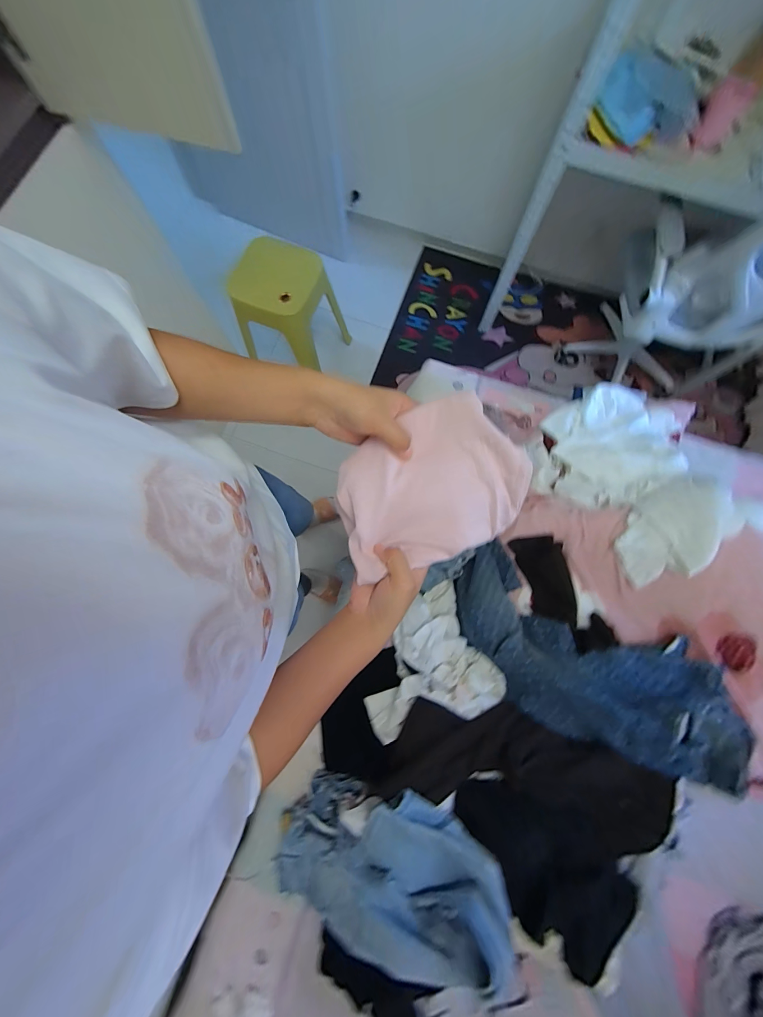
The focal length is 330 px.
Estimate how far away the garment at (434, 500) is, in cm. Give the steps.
Opposite edges: (342, 522), (525, 451)
Real size ≈ 22.1 cm
Apparent size = sqrt((525 - 342)^2 + (522 - 451)^2) = 196 px
Distance = focal length * real size / apparent size = 330 * 22.1 / 196 = 37.2 cm
